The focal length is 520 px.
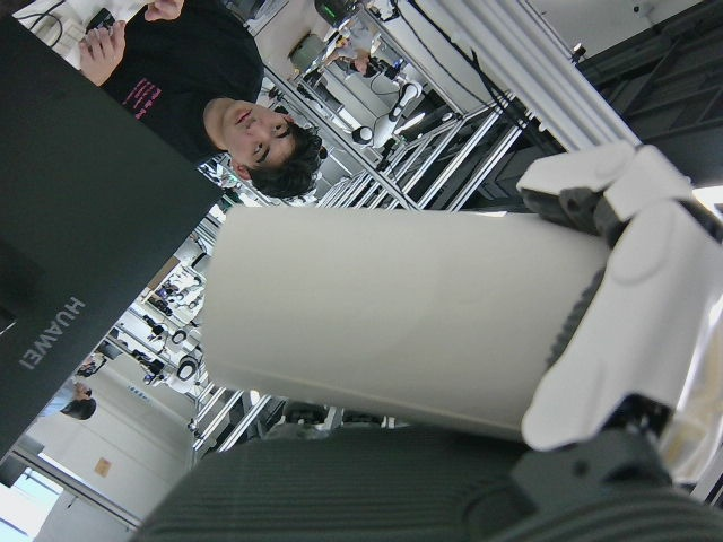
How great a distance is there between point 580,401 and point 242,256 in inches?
3.32

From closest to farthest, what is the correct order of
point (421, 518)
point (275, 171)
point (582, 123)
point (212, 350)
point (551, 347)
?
point (421, 518)
point (551, 347)
point (212, 350)
point (582, 123)
point (275, 171)

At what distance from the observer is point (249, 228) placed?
13.4 centimetres

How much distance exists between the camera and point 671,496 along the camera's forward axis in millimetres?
66

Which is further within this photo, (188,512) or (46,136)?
(46,136)

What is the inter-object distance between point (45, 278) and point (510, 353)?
0.65m

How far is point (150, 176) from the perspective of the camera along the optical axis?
62.1 cm

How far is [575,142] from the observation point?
0.59 metres

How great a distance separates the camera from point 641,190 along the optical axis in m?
0.09

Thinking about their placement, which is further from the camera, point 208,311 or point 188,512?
point 208,311

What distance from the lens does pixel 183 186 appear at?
63.0 centimetres

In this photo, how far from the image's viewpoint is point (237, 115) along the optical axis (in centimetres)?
124.4

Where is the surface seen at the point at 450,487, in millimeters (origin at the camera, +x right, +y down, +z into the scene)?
(14, 34, 84)

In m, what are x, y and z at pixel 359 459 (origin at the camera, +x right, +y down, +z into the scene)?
(-0.001, 0.032, 0.092)

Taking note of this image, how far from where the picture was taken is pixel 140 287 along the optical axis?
2.096 ft

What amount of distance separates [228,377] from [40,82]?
62.2 centimetres

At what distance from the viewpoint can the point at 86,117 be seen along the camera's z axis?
604mm

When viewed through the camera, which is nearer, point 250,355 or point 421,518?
point 421,518

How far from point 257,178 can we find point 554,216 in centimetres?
121.2

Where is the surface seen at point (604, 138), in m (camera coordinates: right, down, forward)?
(0.273, -0.154, 0.589)

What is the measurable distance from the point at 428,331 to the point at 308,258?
0.111 ft

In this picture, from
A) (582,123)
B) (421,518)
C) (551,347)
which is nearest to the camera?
(421,518)

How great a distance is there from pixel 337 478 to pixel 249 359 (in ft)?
0.16
